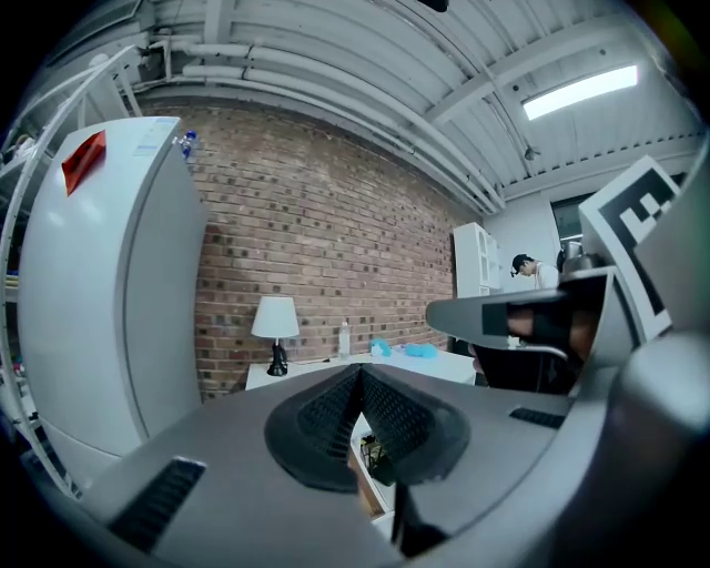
In this picture, how far from the camera is the spot at x=460, y=348 (meters)?
Answer: about 1.41 meters
Estimate the camera's range to the spot at x=413, y=215. In meters, please.
Answer: about 1.40 meters
For this image, determine the depth of the spot at x=466, y=335. In meters, please.
Answer: about 0.10 meters
The spot at x=362, y=257 is how far from the camera (meters)?
Answer: about 1.10 meters
Of the two, the spot at x=452, y=272 and the spot at x=341, y=139, which is closest to the camera?
Answer: the spot at x=341, y=139
Not the pixel distance, the real one: how far is the spot at x=362, y=257 from the spot at x=341, y=139 (meters)?
Answer: about 0.98 meters
Can you tell if the spot at x=464, y=234 is more than 3.6 meters away from the camera? Answer yes or no.
Answer: no
Could you tell me how far apart the spot at x=466, y=335 and the spot at x=452, y=272 really are (meters)?
Answer: about 1.81 meters
